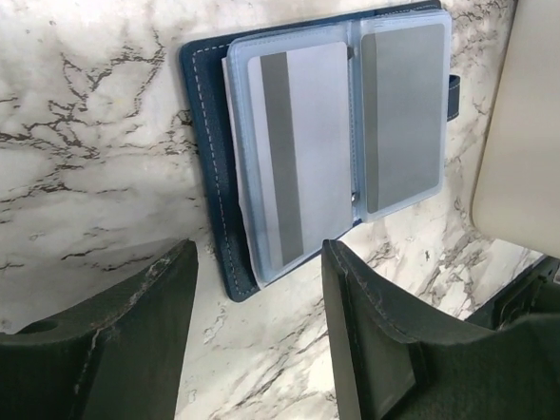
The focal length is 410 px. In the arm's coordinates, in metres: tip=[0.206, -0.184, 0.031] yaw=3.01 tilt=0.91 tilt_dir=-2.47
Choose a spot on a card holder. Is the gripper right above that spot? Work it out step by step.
Card holder: pixel (320, 159)
Spot straight below the gripper: (231, 235)
Error right in the image ≈ 0.040 m
Error up in the image ≈ 0.026 m
Image right, in the arm's axes = (cos(yaw), sin(yaw)) = (cos(3.01), sin(3.01)) = (-0.991, 0.131)
Image up, in the arm's axes = (-sin(yaw), cos(yaw)) = (-0.131, -0.991)
Move = error right × image right + error up × image up = 0.040 × (-0.991, 0.131) + 0.026 × (-0.131, -0.991) = (-0.043, -0.021) m
Goal = tip + move = (0.206, -0.184) + (-0.043, -0.021) = (0.163, -0.205) m
Distance to move = √((-0.043)² + (-0.021)²) = 0.048 m
Lined up (within 0.02 m)? 0.048 ≥ 0.02, so no
